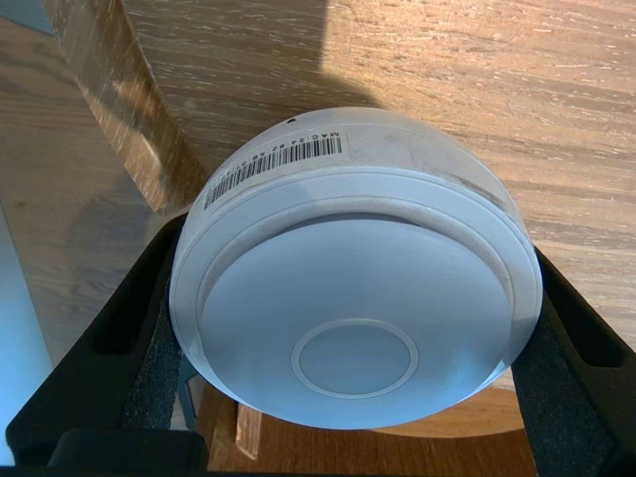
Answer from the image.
Pixel (x=383, y=262) sits 7.6 cm from the camera.
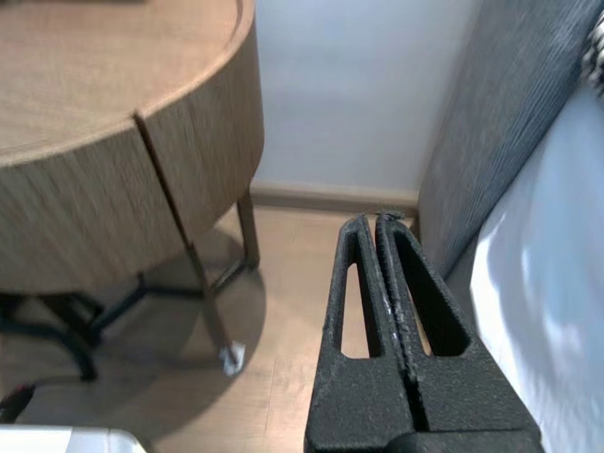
Pixel (x=577, y=81) sits 31.1 cm from the camera.
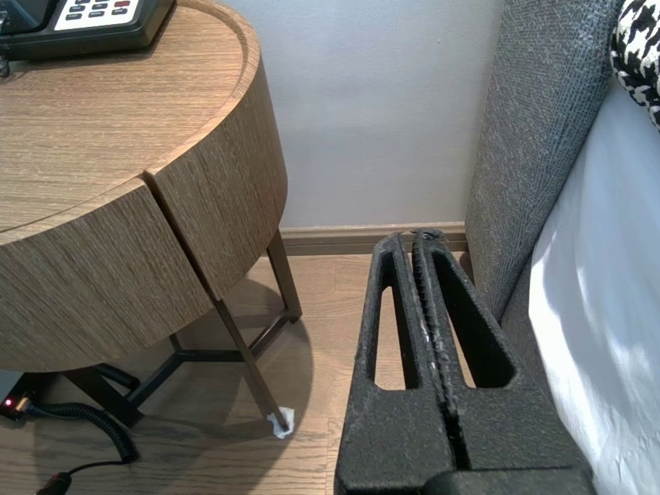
Pixel (x=10, y=189) sits 31.3 cm from the camera.
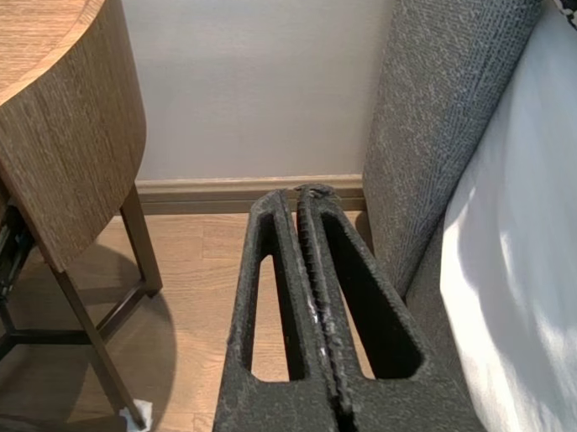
Pixel (x=71, y=13) sits 34.2 cm from the camera.
